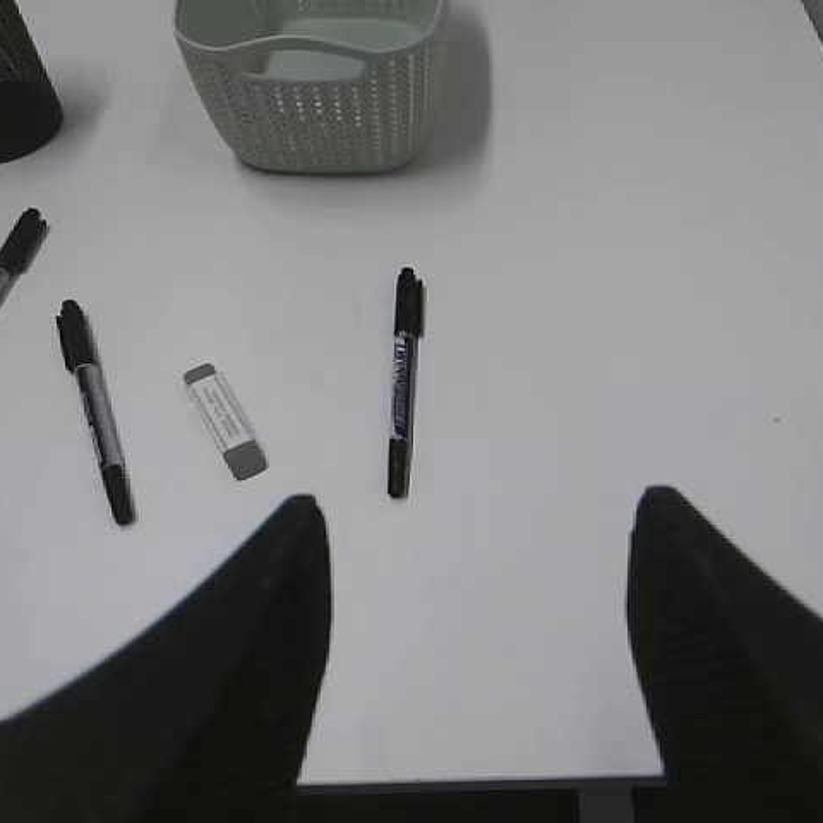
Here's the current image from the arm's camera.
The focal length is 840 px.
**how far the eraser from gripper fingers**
Approx. 29.4 centimetres

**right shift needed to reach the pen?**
No

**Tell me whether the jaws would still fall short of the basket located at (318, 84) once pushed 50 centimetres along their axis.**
No

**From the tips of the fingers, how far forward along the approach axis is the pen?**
Approx. 27.2 centimetres

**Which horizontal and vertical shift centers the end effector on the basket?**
8.1 centimetres to the left, then 3.0 centimetres up

